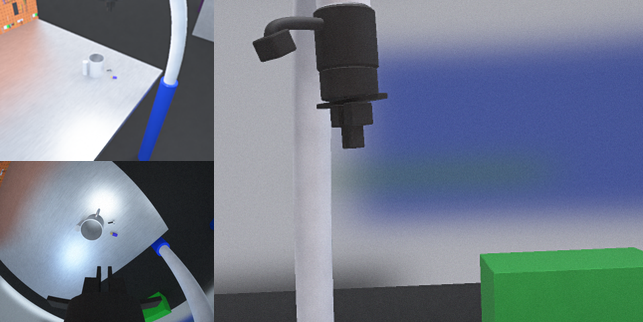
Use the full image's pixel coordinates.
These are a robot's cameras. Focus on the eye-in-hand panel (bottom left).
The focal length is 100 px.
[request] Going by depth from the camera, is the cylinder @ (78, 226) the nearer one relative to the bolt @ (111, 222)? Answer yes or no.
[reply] Yes.
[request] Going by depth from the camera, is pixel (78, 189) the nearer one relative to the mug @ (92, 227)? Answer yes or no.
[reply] Yes.
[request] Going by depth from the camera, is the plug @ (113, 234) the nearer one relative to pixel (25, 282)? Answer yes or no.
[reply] Yes.
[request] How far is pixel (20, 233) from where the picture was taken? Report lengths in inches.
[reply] About 18.3in.
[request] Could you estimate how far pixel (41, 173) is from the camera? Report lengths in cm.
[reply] About 32.1cm.
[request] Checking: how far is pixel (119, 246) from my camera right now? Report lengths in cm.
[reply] About 49.9cm.
